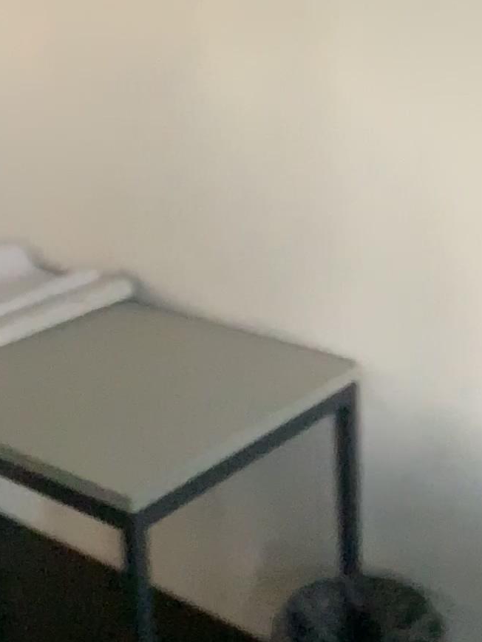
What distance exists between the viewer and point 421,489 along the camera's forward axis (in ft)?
7.29

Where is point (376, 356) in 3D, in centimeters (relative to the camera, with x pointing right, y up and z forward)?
(25, -6, 219)

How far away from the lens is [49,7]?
249 centimetres

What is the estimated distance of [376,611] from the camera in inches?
90.5

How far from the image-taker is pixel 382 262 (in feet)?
6.95

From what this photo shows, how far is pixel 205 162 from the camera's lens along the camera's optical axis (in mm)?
2333

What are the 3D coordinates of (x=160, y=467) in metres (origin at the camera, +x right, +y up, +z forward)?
(-0.13, -0.23, 1.88)

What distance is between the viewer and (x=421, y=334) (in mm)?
2112

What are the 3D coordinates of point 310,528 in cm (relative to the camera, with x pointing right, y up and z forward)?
(14, -42, 246)

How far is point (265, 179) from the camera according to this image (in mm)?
2242

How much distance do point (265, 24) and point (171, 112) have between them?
31 cm

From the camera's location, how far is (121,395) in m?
2.11

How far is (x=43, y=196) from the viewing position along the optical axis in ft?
8.82
